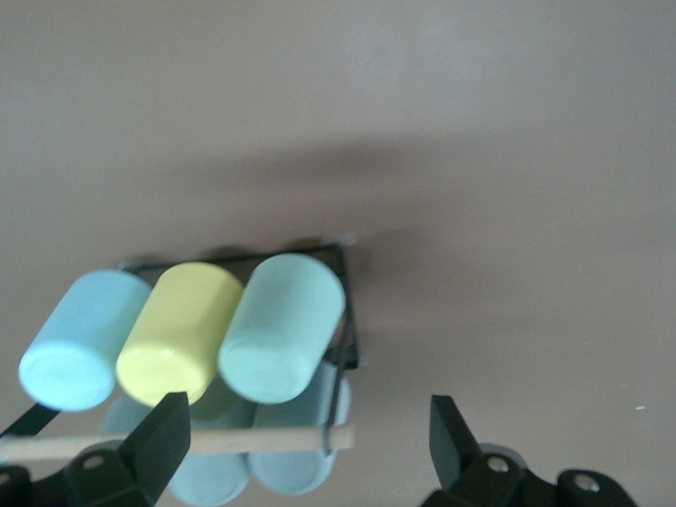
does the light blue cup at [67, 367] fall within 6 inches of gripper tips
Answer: no
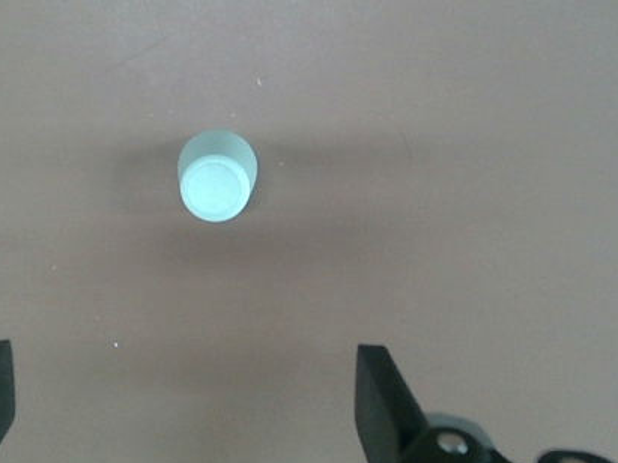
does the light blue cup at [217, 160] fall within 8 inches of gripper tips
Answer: no
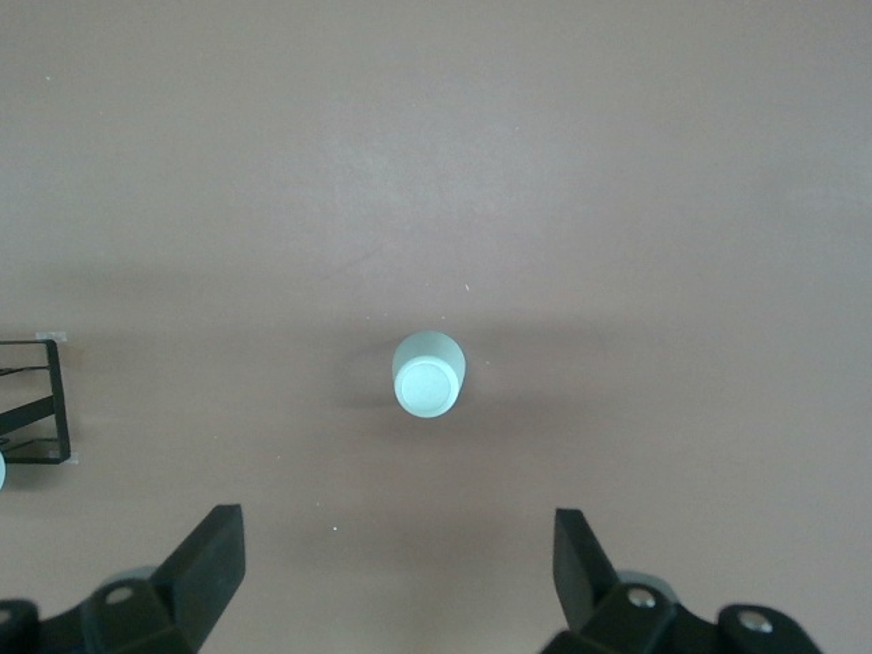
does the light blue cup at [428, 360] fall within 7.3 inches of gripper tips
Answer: no
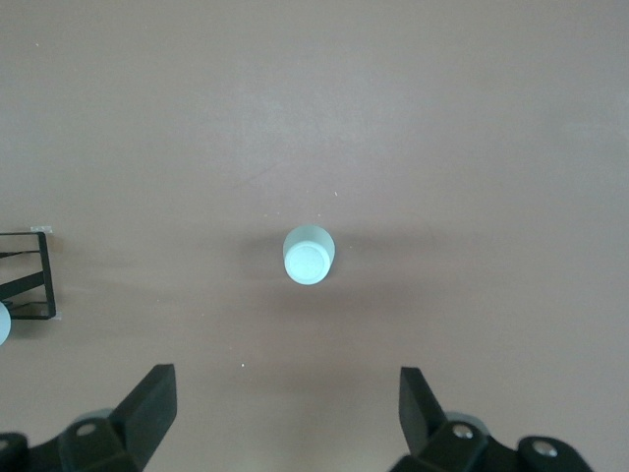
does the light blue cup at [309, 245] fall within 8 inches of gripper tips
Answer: no
